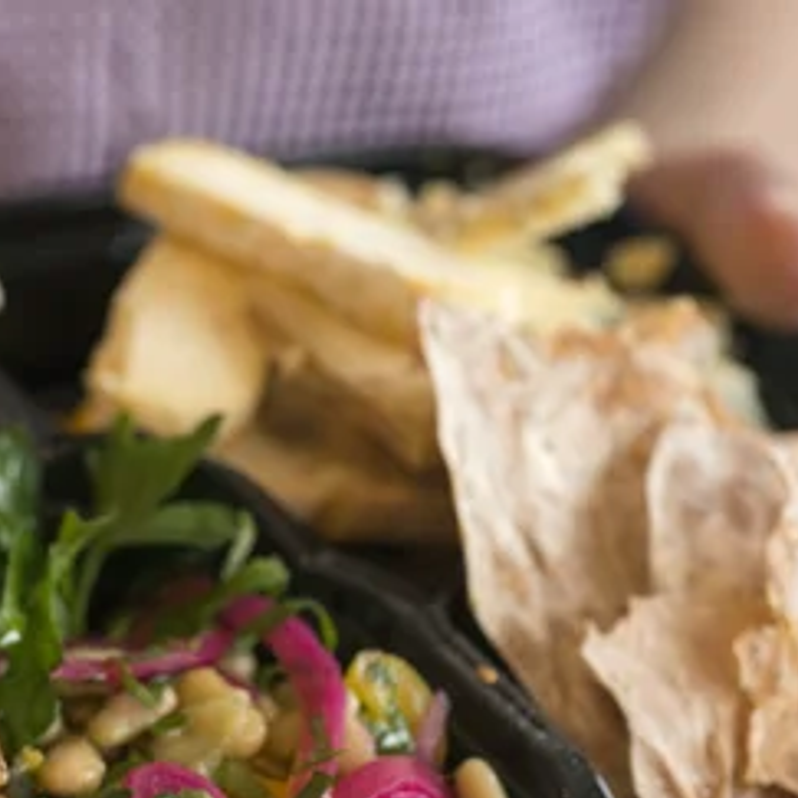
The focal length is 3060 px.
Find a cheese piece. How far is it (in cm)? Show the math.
Pixel: (336, 244)
Endpoints: (126, 172), (612, 310)
Size in pixels = sqrt((612 - 126)**2 + (310 - 172)**2) = 505 px
Actual size ~ 10.0 cm
Depth = focal length * actual size / size in pixels = 3060 * 10.0 / 505 = 60.6 cm
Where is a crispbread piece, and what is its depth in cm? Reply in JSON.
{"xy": [556, 497], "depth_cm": 56.8}
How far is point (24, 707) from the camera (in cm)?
51.1
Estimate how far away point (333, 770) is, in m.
0.511
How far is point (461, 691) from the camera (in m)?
0.534
